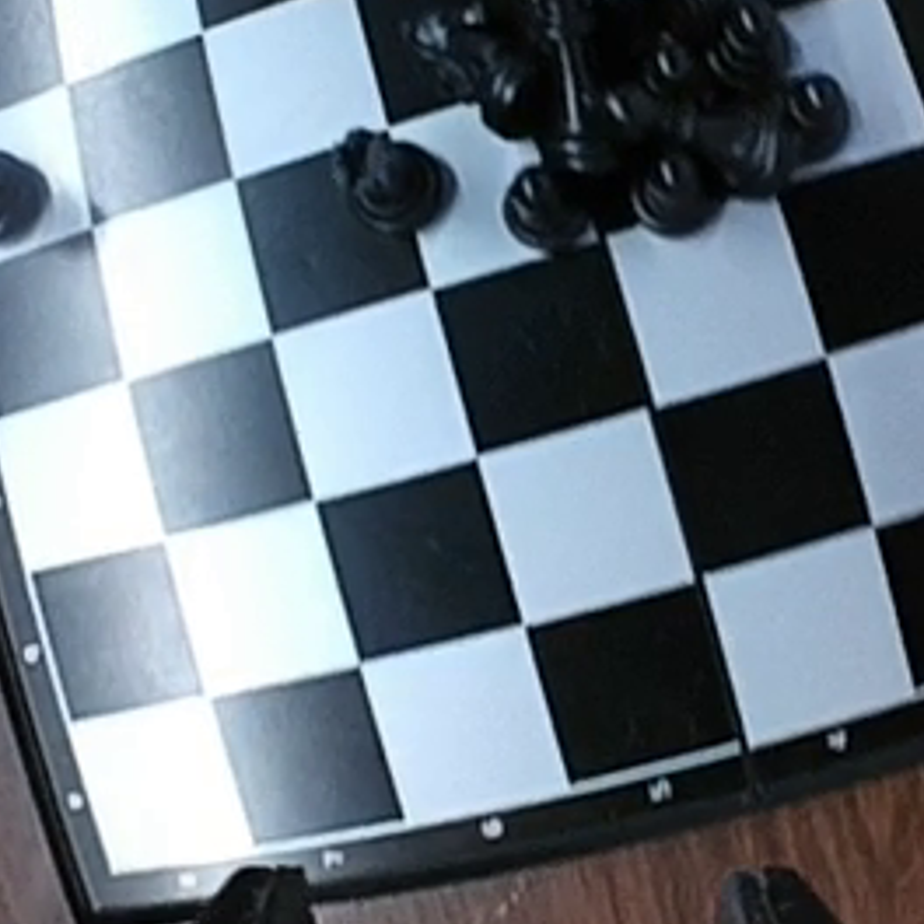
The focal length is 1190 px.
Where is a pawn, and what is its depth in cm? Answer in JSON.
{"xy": [393, 183], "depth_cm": 21.1}
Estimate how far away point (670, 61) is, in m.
0.19
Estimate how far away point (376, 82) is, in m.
0.22
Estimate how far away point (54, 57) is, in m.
0.23
